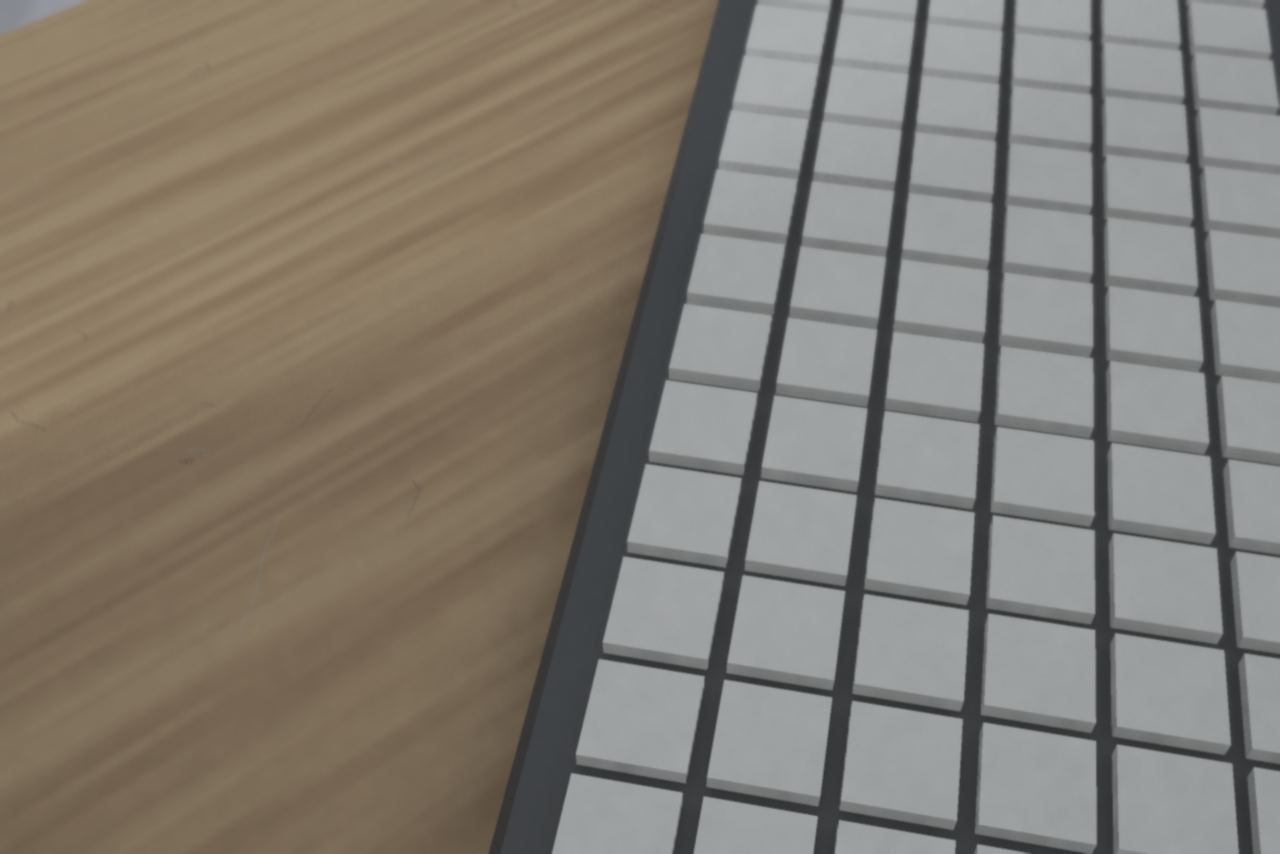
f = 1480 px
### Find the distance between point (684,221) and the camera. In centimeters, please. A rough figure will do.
29 cm, roughly.

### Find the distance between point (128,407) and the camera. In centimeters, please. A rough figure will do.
28 cm, roughly.

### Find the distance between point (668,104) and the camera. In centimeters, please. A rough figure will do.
33 cm, roughly.

